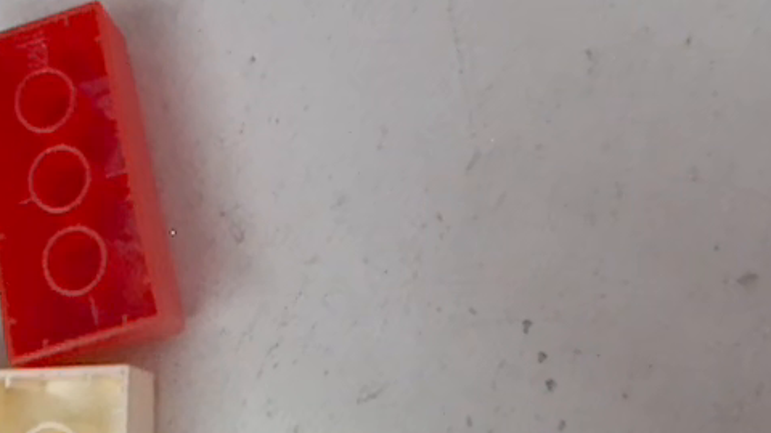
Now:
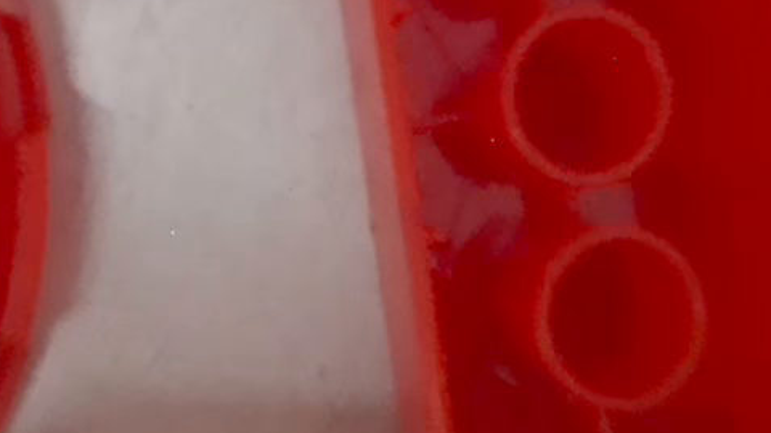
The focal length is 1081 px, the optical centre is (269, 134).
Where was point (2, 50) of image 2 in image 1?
out of view
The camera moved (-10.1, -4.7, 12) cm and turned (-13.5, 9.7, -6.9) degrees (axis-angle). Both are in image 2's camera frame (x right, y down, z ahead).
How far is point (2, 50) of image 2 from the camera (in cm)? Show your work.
Match in image 1: out of view, so can't triangulate
Estimated depth ≈ 9.4 cm
